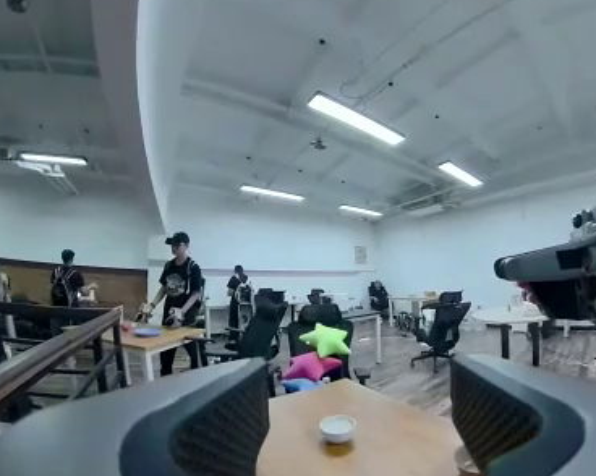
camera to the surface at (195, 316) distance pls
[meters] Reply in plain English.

In this image, the depth of the surface at (195, 316) is roughly 2.76 meters.

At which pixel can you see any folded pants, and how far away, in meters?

This photo doesn't show any folded pants.

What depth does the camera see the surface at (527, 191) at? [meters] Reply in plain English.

The surface at (527, 191) has a depth from the camera of 3.55 meters.

